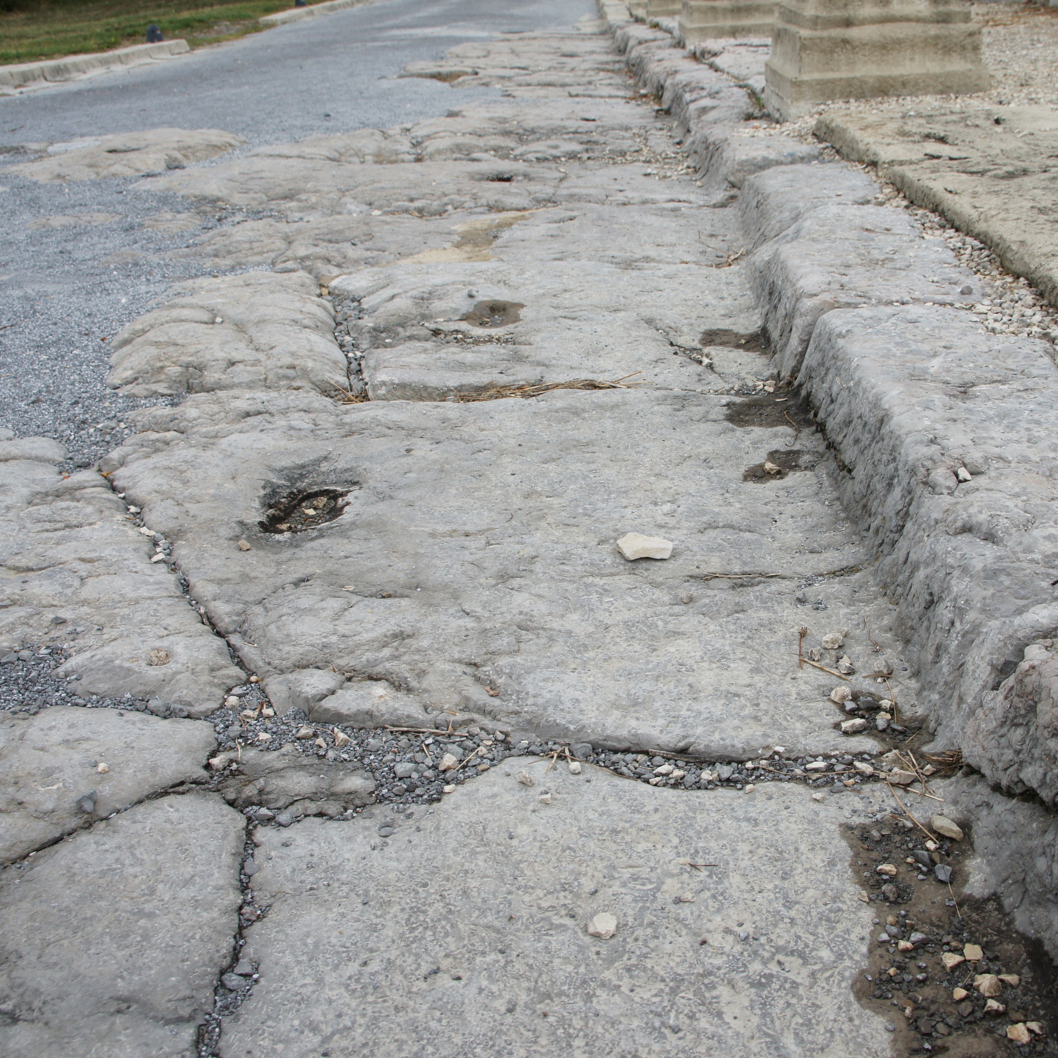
- Guess how far the cracked paving stone at (519, 563) is from the lens. No need to be exact.
- 158 centimetres
